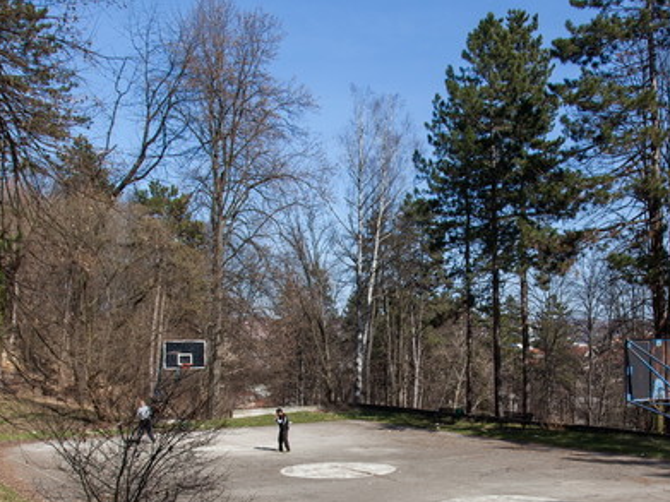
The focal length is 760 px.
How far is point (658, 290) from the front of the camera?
79.2ft

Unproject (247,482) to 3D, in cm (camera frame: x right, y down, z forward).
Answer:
(-194, 520, 1679)

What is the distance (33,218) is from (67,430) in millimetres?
2129

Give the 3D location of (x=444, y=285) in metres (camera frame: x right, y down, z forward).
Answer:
(5.41, 1.70, 36.56)

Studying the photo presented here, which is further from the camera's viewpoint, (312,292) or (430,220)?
(312,292)

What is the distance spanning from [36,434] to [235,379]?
4042 cm

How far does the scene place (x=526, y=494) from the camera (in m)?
15.0

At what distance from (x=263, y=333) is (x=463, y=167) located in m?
22.1

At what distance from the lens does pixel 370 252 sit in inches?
1529

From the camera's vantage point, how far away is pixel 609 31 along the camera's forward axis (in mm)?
24249

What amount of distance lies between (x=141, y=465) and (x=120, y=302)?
23.1 meters

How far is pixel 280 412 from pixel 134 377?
563cm

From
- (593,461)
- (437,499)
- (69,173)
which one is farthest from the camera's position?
(593,461)

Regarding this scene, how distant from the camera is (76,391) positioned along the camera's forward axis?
29.8 feet

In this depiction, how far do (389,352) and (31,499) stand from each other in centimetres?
3973

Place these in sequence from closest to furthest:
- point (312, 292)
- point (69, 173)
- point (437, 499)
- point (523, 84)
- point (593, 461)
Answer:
point (69, 173)
point (437, 499)
point (593, 461)
point (523, 84)
point (312, 292)

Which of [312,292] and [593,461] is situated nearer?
[593,461]

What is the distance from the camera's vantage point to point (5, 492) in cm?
1487

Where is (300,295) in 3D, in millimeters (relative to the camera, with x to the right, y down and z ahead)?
(-1883, 2625, 43697)

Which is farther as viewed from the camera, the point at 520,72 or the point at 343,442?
the point at 520,72

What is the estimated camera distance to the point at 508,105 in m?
30.9

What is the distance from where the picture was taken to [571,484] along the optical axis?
53.2 feet

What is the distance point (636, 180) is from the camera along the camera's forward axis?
78.6 ft
